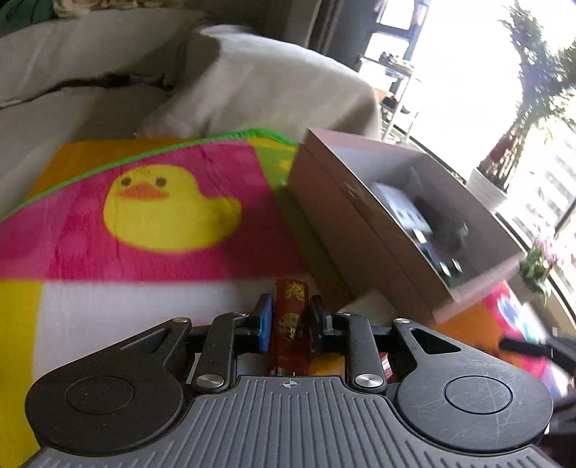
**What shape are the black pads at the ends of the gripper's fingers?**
They are broad and rounded, like flattened ovals.

**Distance from camera to the colourful play mat near 144,252: does it exceed 12 cm? Answer yes or no.**
yes

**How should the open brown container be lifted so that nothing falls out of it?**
Grip it firmly by its sides and keep it level with the opening facing up.

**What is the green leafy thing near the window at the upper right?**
It is a plant in a white pot.

